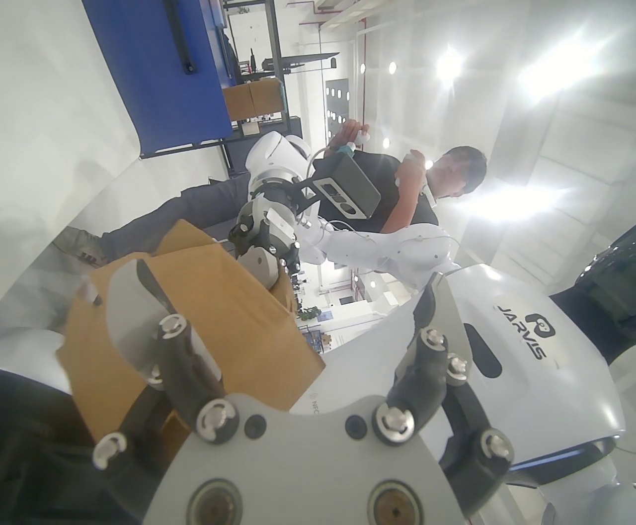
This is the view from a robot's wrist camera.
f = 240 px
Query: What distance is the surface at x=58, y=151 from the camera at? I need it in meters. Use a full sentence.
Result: Relative to the camera, the surface at x=58, y=151 sits at a depth of 0.267 meters.
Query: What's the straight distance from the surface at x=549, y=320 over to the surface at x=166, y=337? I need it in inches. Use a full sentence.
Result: Between the surface at x=549, y=320 and the surface at x=166, y=337, the distance is 15.9 inches.
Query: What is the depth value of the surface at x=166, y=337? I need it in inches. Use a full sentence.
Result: The camera is separated from the surface at x=166, y=337 by 2.9 inches.
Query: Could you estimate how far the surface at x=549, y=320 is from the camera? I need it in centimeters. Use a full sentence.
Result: The camera is separated from the surface at x=549, y=320 by 27.7 centimeters.
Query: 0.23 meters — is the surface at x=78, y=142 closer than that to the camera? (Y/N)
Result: N
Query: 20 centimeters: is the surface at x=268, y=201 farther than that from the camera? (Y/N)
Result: Y
